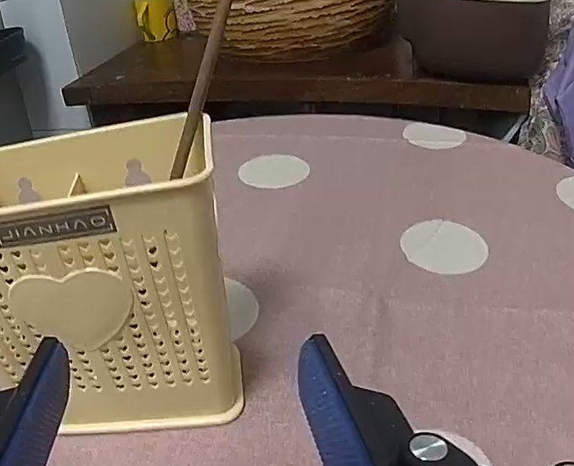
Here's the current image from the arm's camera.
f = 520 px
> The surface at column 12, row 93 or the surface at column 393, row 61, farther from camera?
the surface at column 12, row 93
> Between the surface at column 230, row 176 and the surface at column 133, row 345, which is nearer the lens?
the surface at column 133, row 345
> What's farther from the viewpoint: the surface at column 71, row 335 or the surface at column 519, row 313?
the surface at column 519, row 313
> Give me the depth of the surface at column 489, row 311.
333 millimetres
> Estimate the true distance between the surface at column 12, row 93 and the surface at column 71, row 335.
919 millimetres
